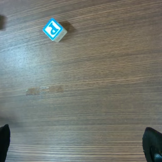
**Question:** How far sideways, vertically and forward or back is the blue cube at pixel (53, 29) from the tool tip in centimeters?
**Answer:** Travel 4.3 centimeters to the left, 4.5 centimeters up and 20.7 centimeters forward.

